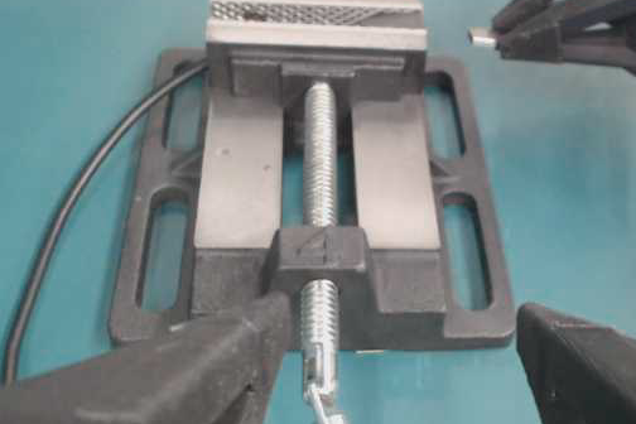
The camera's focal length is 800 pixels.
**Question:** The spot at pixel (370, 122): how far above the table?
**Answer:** 28 millimetres

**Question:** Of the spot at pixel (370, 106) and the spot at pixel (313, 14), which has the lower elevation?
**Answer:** The spot at pixel (370, 106)

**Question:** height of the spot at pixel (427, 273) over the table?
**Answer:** 28 millimetres

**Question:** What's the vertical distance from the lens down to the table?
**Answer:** 280 millimetres

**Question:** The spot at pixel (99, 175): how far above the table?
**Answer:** 0 millimetres

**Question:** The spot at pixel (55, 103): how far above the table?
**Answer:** 0 millimetres

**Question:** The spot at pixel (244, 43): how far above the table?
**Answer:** 55 millimetres

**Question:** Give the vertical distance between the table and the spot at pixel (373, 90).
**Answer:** 35 millimetres

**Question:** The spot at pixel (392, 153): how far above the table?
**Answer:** 28 millimetres

